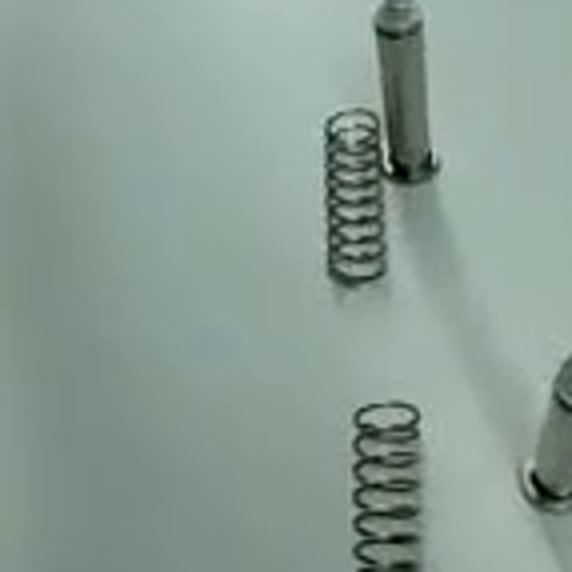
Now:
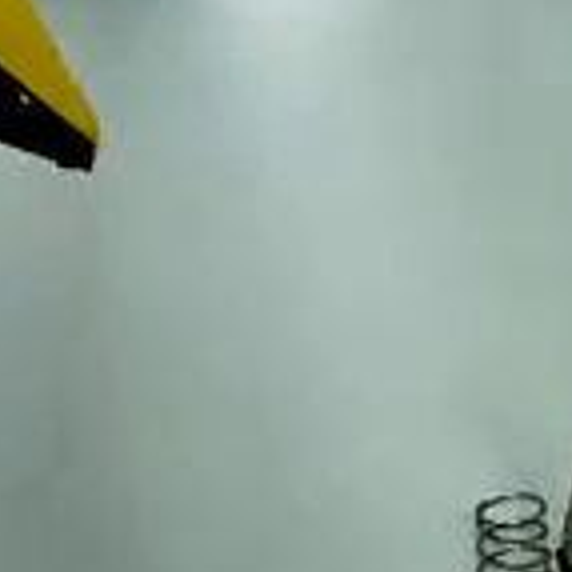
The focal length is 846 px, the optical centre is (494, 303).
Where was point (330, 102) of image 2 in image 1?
out of view
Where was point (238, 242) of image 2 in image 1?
out of view
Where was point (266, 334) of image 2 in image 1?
[181, 38]
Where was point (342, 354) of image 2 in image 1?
[239, 44]
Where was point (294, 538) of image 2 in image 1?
[203, 172]
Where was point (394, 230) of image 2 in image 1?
out of view
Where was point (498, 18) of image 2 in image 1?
out of view
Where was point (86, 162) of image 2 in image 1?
out of view
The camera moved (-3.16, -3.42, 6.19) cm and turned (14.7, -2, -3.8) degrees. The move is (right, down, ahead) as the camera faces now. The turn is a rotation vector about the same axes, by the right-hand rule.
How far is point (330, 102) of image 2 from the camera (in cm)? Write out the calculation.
In image 1: out of view, so can't triangulate
Depth by eye ≈ 29.8 cm
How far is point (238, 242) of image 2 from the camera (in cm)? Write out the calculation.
In image 1: out of view, so can't triangulate
Depth by eye ≈ 24.5 cm
